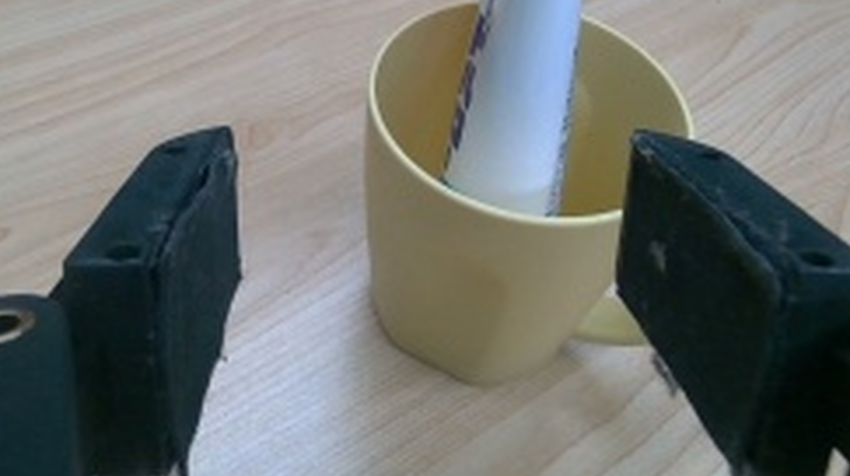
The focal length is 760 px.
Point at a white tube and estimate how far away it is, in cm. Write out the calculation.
Pixel: (508, 134)
Edges: (481, 10), (577, 25)
Span in the image = sqrt((577 - 481)^2 + (25 - 10)^2) = 97 px
True span: about 2.6 cm
Depth = focal length * true span / span in the image = 760 * 2.6 / 97 = 20.4 cm
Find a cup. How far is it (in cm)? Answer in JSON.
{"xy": [494, 278], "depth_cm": 19.7}
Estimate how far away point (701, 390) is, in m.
0.08
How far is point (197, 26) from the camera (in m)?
0.37
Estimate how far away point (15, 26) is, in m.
0.36
